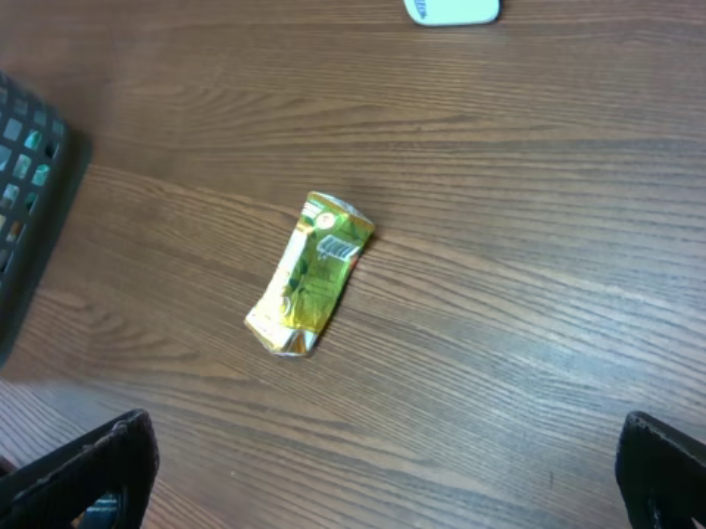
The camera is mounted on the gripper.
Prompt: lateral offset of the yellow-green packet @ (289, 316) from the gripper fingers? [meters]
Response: Relative to the jaws, the side-to-side position of the yellow-green packet @ (289, 316) is 0.079 meters left.

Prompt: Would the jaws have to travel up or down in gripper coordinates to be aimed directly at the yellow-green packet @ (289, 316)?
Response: To aim directly at the yellow-green packet @ (289, 316), the end effector must shift, in its own frame, down.

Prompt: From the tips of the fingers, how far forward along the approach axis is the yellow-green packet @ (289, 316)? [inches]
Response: Depth-wise, along the approach, the yellow-green packet @ (289, 316) lies in front of the fingers by 10.3 inches.

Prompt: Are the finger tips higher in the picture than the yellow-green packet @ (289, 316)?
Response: No.

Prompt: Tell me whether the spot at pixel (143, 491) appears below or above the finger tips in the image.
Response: The spot at pixel (143, 491) appears below the finger tips in the image.

